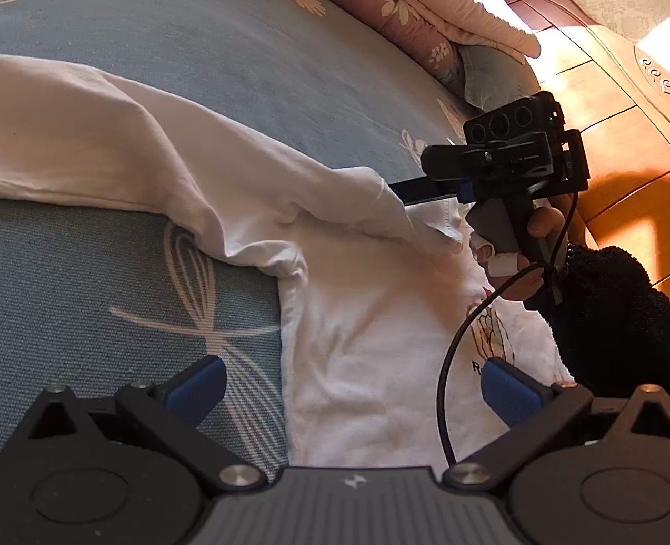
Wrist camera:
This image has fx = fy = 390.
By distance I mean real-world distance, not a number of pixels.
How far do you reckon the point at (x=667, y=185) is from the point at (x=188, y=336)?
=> I get 1.207 m.
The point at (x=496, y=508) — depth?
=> I'd estimate 0.050 m.
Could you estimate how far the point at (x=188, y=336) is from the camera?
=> Roughly 0.161 m from the viewpoint.
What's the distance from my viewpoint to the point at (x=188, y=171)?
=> Roughly 0.192 m from the viewpoint.
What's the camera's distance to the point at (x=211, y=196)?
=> Roughly 0.201 m.
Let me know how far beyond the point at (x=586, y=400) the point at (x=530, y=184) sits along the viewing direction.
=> I'd say 0.181 m.
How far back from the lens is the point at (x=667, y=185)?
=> The camera is 0.787 m from the point at (x=667, y=185).
